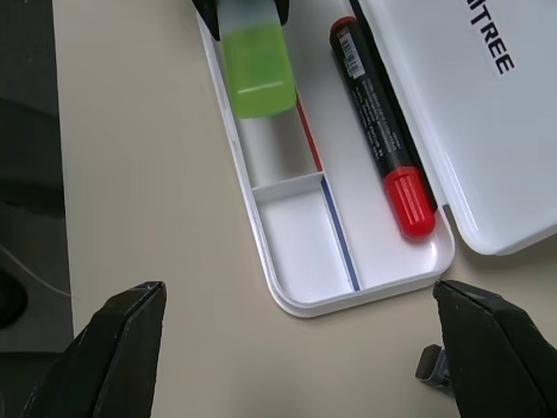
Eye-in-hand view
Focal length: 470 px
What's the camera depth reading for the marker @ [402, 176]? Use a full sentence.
The marker @ [402, 176] is at a depth of 22cm.
